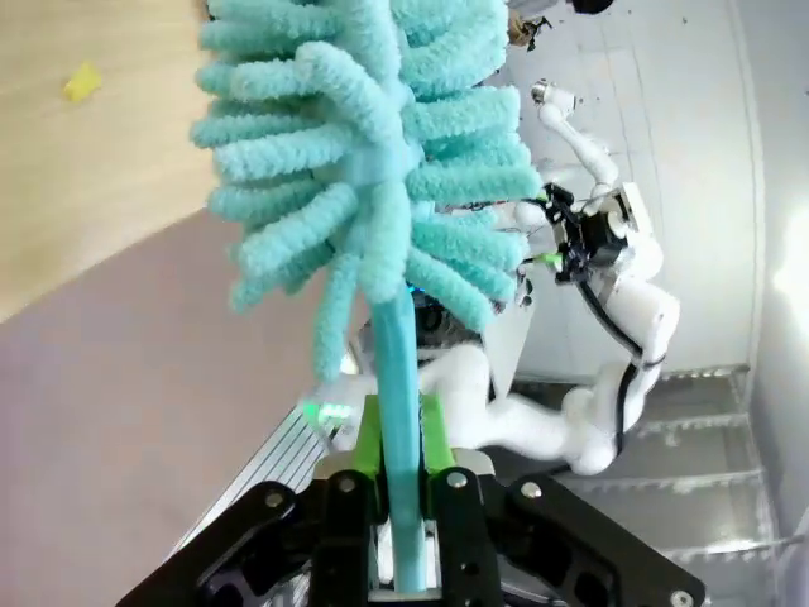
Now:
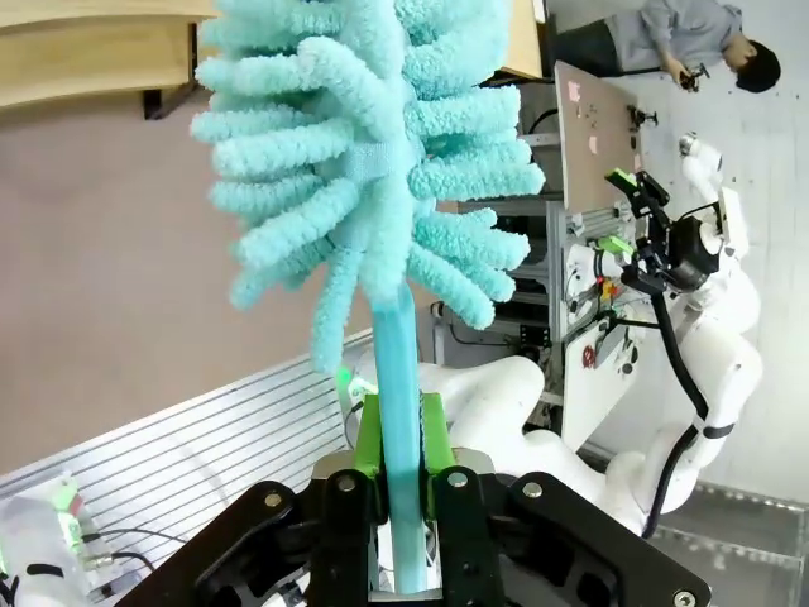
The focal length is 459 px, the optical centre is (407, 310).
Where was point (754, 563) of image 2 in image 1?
[701, 430]
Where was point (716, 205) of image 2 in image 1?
[618, 197]
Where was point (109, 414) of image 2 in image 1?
[157, 548]
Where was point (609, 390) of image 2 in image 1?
[518, 324]
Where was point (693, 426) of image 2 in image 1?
[631, 364]
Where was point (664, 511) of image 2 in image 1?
[625, 431]
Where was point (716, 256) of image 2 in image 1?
[624, 237]
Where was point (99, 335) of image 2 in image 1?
[120, 485]
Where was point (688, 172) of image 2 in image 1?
[546, 118]
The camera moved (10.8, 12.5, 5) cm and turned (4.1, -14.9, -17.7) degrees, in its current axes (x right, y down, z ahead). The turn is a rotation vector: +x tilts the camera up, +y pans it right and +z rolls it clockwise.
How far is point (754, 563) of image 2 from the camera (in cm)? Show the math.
Same point in image 1: (701, 430)
Lens distortion: too large to triangulate
Depth by eye ≈ 217.7 cm
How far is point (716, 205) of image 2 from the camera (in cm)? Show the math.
Same point in image 1: (618, 197)
Lens distortion: too large to triangulate
Depth by eye ≈ 46.6 cm
